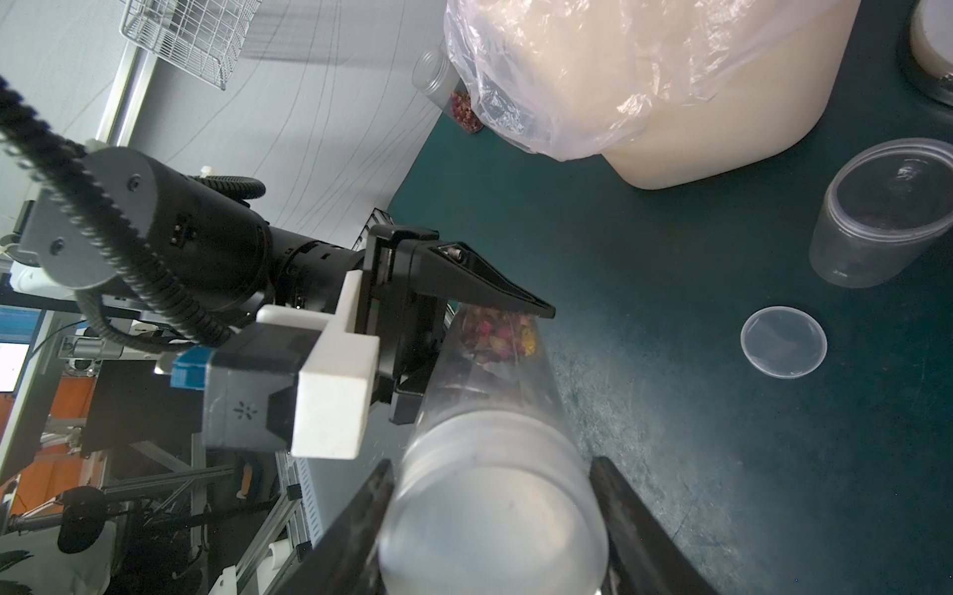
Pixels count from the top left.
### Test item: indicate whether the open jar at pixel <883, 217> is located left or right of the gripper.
right

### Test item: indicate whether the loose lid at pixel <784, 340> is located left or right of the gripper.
right

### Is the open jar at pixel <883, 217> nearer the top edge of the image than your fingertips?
yes

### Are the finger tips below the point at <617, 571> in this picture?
no

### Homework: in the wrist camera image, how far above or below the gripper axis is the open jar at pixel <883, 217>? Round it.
4 cm up

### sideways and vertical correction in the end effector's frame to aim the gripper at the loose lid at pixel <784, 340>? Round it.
25 cm right / 7 cm down

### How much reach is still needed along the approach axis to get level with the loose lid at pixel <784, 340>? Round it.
around 17 cm

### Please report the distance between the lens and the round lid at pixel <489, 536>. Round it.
around 7 cm

